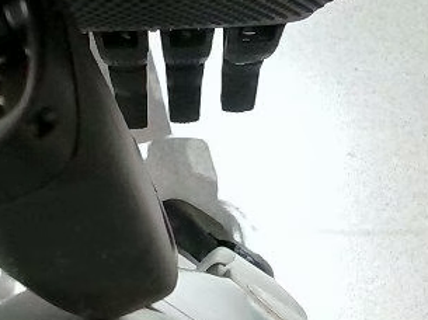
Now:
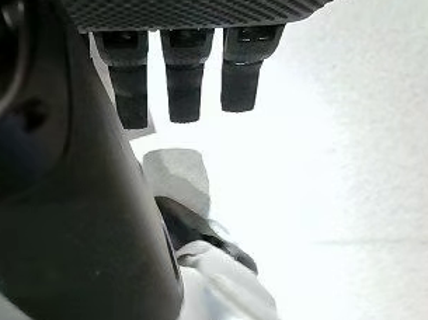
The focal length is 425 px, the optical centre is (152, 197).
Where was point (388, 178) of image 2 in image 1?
[408, 184]
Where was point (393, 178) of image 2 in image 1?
[413, 184]
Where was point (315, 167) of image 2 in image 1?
[332, 172]
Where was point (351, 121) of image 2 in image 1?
[371, 125]
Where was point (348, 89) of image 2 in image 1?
[369, 91]
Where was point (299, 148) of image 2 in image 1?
[317, 151]
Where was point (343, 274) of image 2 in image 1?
[358, 280]
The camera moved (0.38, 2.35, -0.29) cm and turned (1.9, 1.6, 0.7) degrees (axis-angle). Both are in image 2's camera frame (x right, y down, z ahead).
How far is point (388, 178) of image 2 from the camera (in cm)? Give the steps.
Match in image 1: (408, 184)
Lens distortion: small
Without the rotation = (408, 184) rotated by (-1.9, -1.6, -0.7) degrees = (392, 195)
Parallax in y = 195 - 178 = 17 px
Pixels from centre = 195 - 197 = -2 px
Depth = (focal length × move down - pixels from centre × move ahead) / parallax = (425 × 2.35 - (-2) × (-0.29)) / 17 = (998.75 - 0.58) / 17 = 998.17 / 17 = 58.7 cm
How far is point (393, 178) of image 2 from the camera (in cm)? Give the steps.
Match in image 1: (413, 184)
Lens distortion: small
Without the rotation = (413, 184) rotated by (-1.9, -1.6, -0.7) degrees = (397, 195)
Parallax in y = 195 - 178 = 17 px
Pixels from centre = 195 - 197 = -2 px
Depth = (focal length × move down - pixels from centre × move ahead) / parallax = (425 × 2.35 - (-2) × (-0.29)) / 17 = (998.75 - 0.58) / 17 = 998.17 / 17 = 58.7 cm
